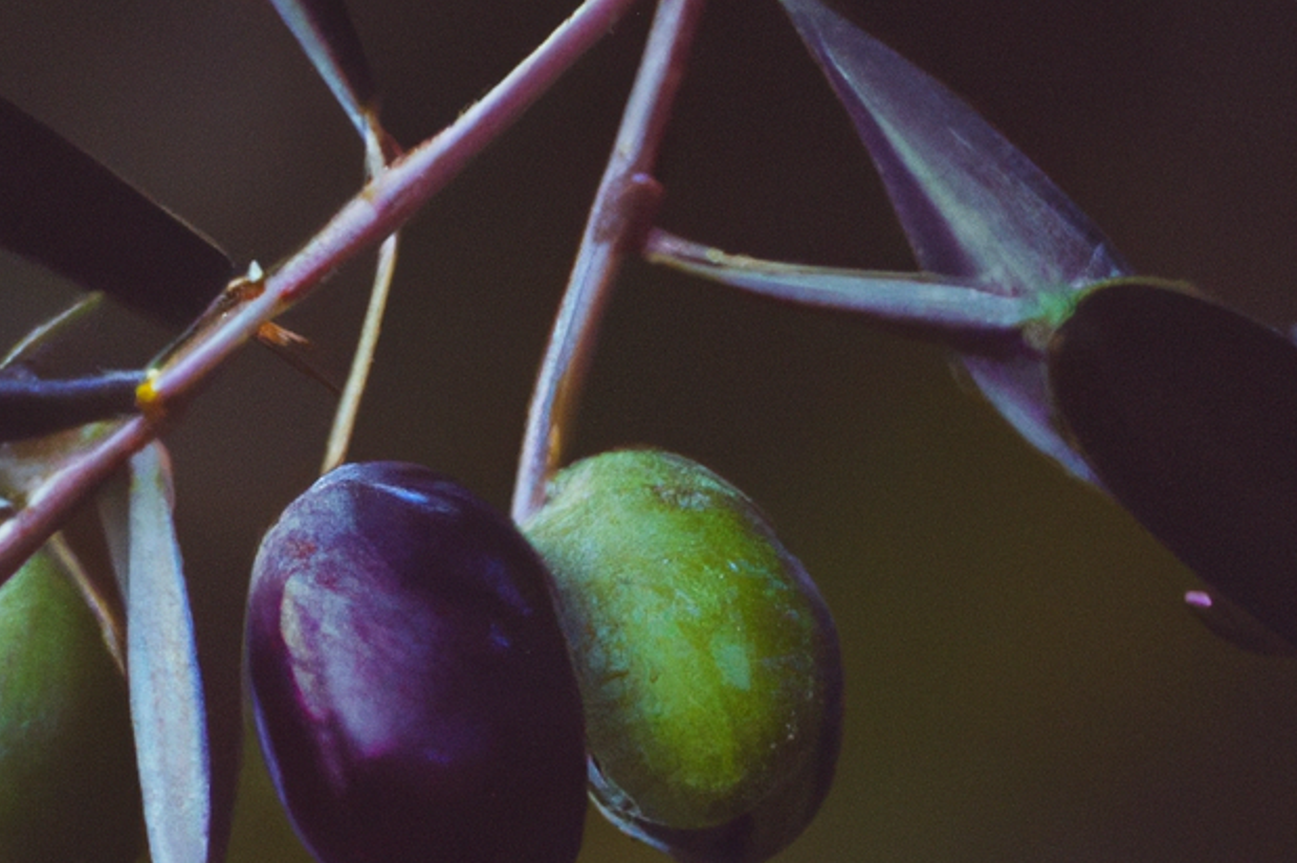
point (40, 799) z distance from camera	9.2 cm
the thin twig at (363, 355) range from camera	9.3 cm
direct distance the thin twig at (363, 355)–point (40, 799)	2.4 cm
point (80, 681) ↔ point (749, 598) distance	3.0 cm
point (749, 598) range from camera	8.8 cm
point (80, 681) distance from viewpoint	9.4 cm
